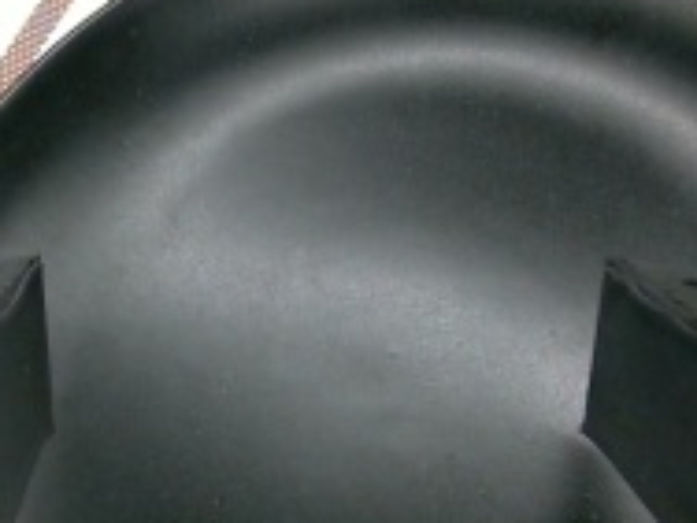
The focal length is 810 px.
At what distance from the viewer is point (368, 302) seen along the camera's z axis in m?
0.16

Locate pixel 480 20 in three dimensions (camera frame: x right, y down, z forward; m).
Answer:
(0.027, -0.051, 0.174)

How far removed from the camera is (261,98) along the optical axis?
181 millimetres

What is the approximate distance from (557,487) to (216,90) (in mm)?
109

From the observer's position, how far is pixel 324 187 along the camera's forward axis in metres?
0.17

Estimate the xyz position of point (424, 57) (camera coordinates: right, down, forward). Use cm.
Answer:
(1.6, -4.4, 17.6)

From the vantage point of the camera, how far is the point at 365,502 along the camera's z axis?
0.476 feet

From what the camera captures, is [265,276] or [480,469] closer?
[480,469]

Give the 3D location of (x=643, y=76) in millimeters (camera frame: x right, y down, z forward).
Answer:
(56, -36, 163)

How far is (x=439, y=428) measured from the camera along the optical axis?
0.487 feet

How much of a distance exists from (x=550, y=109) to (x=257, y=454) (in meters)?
0.09

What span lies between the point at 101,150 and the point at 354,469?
0.297 ft

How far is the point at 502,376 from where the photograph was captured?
0.492ft

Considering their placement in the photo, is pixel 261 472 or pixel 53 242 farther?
pixel 53 242

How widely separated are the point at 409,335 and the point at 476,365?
1.4 cm

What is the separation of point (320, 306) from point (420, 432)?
0.03m

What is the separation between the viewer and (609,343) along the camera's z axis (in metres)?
0.10

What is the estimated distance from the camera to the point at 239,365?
6.30 inches

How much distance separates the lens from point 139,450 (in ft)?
0.51

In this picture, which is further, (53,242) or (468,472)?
(53,242)

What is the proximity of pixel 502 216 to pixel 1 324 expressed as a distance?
0.341ft
